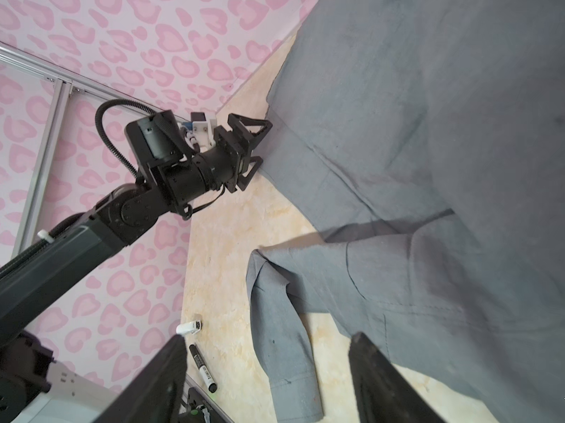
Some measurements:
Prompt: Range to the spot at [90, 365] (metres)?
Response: 0.606 metres

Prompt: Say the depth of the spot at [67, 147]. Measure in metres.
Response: 0.628 metres

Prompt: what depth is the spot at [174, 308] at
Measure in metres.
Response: 0.767 metres

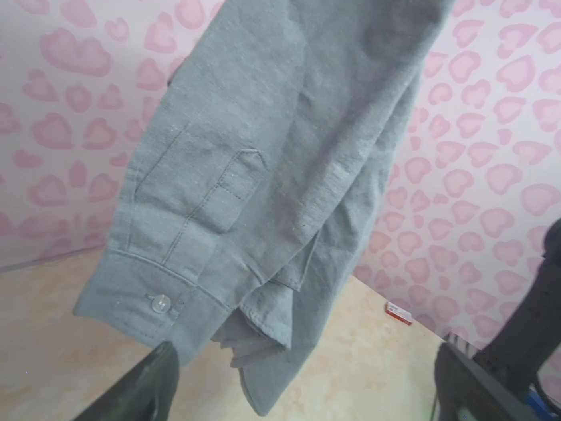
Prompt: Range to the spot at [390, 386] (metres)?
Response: 0.522 metres

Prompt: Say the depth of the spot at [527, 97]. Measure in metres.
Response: 0.568 metres

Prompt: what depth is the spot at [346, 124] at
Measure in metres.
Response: 0.167 metres

